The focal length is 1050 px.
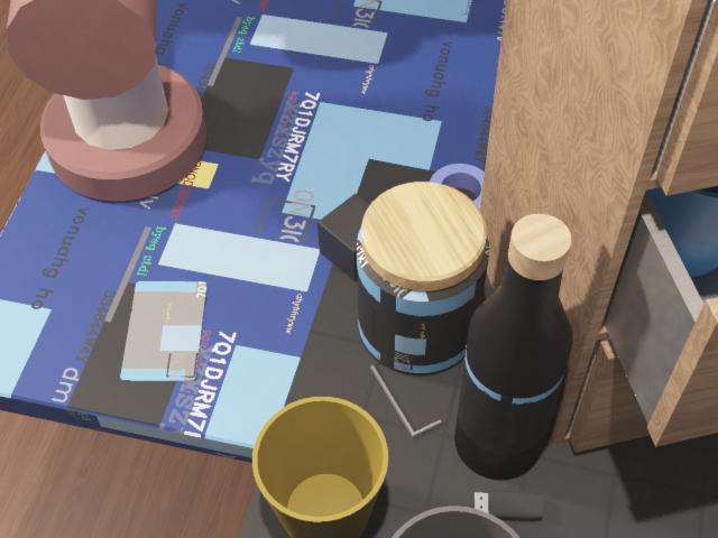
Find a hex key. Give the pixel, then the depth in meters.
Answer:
(398, 409), 0.731 meters

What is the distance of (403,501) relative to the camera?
0.695m

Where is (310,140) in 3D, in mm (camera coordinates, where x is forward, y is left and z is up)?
(883, 41, 108)

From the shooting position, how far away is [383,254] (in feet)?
2.184

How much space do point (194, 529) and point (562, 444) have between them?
2.653 ft

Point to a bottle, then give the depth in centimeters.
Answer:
(516, 355), 58.1 centimeters

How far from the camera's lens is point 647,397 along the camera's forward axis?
0.560 meters

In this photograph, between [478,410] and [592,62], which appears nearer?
[592,62]

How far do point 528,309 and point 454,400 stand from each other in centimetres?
19.4

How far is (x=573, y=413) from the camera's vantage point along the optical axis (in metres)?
0.696

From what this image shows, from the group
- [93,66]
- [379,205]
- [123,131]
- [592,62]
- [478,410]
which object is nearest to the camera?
[592,62]

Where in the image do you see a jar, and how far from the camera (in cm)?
(420, 275), 65.6 cm

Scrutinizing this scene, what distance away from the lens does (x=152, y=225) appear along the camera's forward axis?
0.832 metres

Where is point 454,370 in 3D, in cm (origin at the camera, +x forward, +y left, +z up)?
(75.2, -6.9, -7.3)

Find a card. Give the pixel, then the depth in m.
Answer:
(164, 331), 0.774 m

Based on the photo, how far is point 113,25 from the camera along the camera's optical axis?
71.0cm

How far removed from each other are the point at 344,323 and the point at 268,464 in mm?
159

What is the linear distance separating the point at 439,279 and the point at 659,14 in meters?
0.263

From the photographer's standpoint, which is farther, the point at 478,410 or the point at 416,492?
the point at 416,492

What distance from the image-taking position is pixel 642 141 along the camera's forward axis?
470 mm

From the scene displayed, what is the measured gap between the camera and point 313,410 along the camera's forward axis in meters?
0.651
